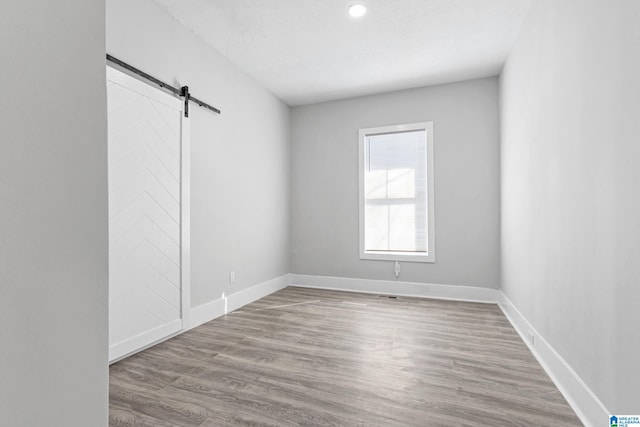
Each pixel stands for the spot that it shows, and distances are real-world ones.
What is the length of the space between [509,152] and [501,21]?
125 cm

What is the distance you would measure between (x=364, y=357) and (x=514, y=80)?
9.72ft

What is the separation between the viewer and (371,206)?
15.4ft

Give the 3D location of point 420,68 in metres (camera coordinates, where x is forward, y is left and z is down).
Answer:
(3.80, -1.18, -1.70)

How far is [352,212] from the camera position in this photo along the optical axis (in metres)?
4.73

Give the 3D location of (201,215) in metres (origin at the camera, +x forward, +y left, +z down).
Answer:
(3.23, 1.18, 0.02)

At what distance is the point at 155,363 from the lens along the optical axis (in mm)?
2346

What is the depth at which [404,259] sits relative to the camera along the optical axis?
4.41m

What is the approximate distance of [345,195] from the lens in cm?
477

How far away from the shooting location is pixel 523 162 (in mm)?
2873

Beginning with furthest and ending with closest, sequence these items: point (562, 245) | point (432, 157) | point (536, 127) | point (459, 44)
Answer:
1. point (432, 157)
2. point (459, 44)
3. point (536, 127)
4. point (562, 245)

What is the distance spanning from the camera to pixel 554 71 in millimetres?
2135

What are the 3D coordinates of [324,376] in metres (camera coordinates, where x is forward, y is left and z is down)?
(2.13, -0.03, 1.07)

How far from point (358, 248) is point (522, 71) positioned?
9.19 ft

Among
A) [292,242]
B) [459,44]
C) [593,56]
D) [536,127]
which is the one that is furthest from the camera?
[292,242]

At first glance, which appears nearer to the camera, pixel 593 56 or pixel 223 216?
pixel 593 56

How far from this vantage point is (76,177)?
31.4 inches

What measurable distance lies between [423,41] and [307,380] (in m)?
3.20

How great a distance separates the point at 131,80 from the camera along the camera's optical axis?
246cm

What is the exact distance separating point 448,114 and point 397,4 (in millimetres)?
1904

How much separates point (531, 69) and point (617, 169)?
5.29 ft

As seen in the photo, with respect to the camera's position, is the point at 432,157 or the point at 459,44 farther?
the point at 432,157

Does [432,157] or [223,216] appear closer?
[223,216]
